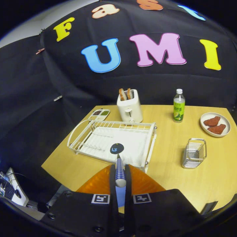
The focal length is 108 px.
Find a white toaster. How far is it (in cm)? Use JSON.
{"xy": [130, 106], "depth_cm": 57.1}
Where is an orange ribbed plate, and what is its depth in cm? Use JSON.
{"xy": [96, 182], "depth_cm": 9.0}
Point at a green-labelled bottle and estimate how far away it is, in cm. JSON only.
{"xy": [179, 106], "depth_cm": 49.9}
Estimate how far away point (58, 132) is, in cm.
101.3
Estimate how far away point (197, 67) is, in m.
0.509
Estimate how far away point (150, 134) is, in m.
0.390
